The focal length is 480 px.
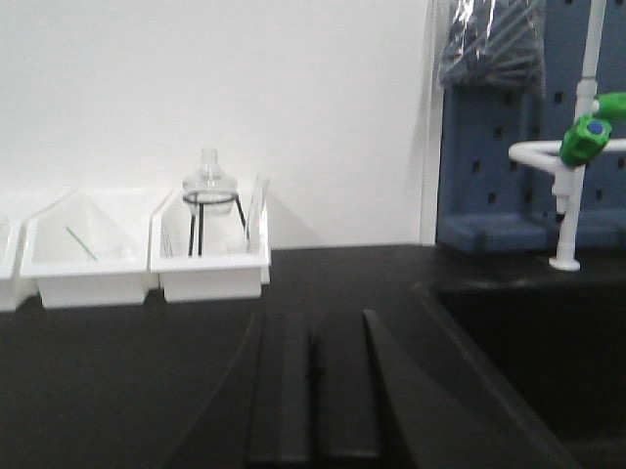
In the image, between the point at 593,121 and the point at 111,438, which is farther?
the point at 593,121

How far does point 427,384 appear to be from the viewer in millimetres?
85

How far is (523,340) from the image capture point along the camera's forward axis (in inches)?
28.60

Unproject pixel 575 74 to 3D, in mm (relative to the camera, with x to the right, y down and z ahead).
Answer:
(460, -252, 852)

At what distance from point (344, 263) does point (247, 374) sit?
723 mm

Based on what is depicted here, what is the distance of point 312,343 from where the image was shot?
0.101m

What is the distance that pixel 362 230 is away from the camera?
35.74 inches

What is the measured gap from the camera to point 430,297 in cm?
67.5

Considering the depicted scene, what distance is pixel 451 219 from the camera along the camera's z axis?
0.875m

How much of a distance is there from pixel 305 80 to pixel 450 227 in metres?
0.361

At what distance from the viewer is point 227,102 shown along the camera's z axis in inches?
32.40

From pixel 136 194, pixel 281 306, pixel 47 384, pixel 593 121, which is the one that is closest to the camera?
pixel 47 384

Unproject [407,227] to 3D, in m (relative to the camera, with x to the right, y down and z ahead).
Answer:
(0.181, 0.016, 0.917)

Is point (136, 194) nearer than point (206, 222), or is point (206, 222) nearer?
point (206, 222)

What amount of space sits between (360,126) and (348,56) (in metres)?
0.121

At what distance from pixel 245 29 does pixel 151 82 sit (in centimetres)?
17.7

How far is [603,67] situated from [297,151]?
554 mm

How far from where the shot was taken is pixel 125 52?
78.5cm

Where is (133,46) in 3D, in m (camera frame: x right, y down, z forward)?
(-0.286, -0.278, 0.784)

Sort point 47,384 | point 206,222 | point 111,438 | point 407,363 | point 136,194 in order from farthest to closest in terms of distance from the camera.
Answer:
1. point 136,194
2. point 206,222
3. point 47,384
4. point 111,438
5. point 407,363

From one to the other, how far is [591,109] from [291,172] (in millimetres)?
478

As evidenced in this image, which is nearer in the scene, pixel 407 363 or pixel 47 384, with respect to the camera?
pixel 407 363

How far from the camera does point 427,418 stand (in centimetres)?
7.3
